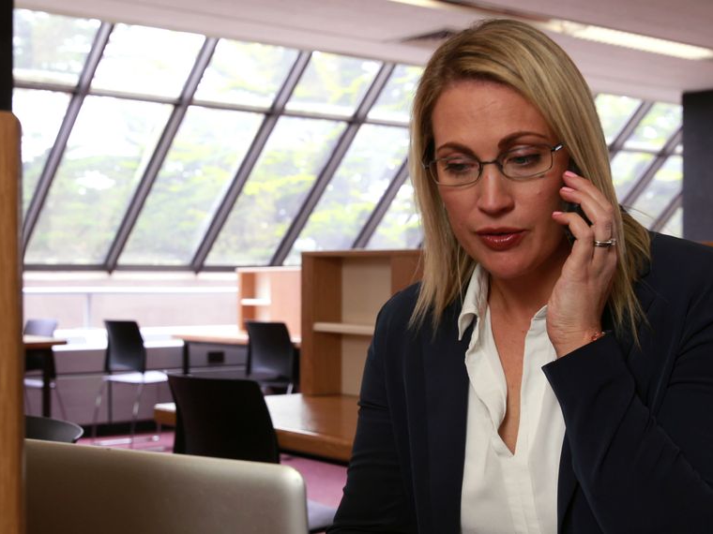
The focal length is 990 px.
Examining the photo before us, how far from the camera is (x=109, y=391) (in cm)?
739

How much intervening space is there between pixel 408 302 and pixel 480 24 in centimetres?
41

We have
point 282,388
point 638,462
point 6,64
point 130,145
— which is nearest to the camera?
point 638,462

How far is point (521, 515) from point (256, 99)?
7.59 m

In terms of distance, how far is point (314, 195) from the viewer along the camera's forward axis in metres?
9.57

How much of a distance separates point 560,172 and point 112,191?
7633mm

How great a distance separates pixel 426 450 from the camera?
1339 millimetres

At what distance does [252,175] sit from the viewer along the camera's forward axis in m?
9.09

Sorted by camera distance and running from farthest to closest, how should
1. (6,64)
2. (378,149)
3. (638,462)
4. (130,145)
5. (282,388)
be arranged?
(378,149), (130,145), (282,388), (6,64), (638,462)

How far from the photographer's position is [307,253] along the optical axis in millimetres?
4042

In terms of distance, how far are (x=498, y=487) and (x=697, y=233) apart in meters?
9.65

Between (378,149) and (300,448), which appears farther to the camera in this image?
(378,149)

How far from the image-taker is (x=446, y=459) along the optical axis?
51.5 inches

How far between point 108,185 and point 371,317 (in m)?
4.96

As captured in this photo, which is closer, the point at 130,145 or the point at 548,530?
the point at 548,530

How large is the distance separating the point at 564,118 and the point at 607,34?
6.71m

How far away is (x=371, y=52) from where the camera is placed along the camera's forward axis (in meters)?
8.17

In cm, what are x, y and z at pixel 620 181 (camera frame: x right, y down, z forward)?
(315, -102, 1202)

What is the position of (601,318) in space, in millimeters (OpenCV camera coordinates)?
(301, 63, 1239)

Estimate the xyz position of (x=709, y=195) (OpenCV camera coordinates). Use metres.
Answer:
(3.57, -0.73, 10.24)

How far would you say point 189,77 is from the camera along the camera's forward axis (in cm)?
811

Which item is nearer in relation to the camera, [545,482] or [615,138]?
[545,482]

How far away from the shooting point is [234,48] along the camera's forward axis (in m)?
8.12
